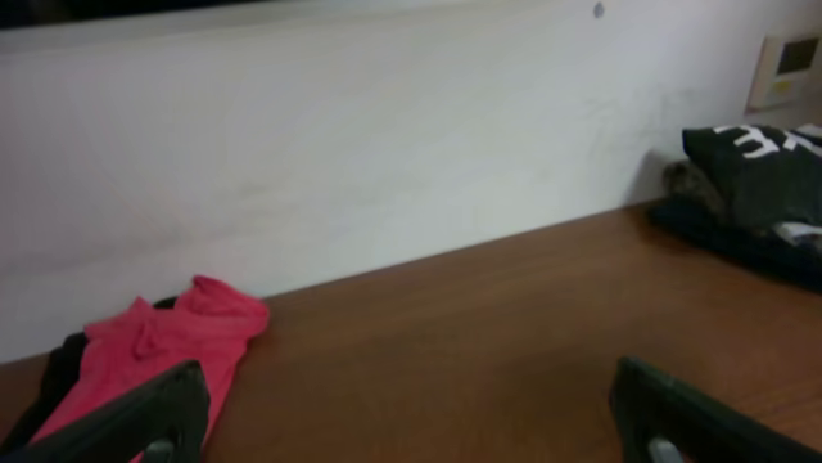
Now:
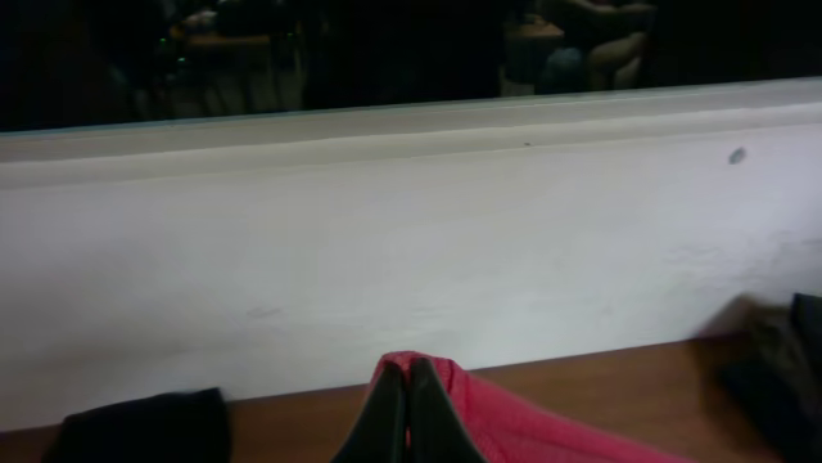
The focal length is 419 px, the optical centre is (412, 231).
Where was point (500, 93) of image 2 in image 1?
out of view
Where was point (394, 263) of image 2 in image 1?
[357, 128]
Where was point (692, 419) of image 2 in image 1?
[635, 246]
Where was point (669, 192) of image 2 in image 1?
[560, 47]
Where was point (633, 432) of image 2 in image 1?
[589, 261]
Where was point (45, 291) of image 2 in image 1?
[55, 179]
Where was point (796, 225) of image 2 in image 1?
[666, 76]
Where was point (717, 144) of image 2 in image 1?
[581, 2]
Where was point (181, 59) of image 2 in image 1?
out of view
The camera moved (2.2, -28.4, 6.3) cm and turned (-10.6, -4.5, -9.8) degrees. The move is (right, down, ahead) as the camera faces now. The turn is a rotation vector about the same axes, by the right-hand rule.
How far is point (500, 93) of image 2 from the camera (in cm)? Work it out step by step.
Match in image 1: out of view, so can't triangulate
Depth by eye: about 42.4 cm
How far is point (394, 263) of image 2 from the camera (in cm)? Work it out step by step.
Match in image 1: (357, 128)
Lens distortion: small
Without the rotation = (357, 128) rotated by (10.6, 4.5, 9.8) degrees = (414, 36)
Shift in y = 36 - 263 = -227 px
Pixels from centre = 36 - 231 = -195 px
Depth = (focal length * move down - pixels from centre * move ahead) / shift = (419 * (-28.4) - (-195) * 6.3) / (-227) = (-11899.6 - (-1228.5)) / (-227) = -10671.1 / (-227) = 47.0 cm
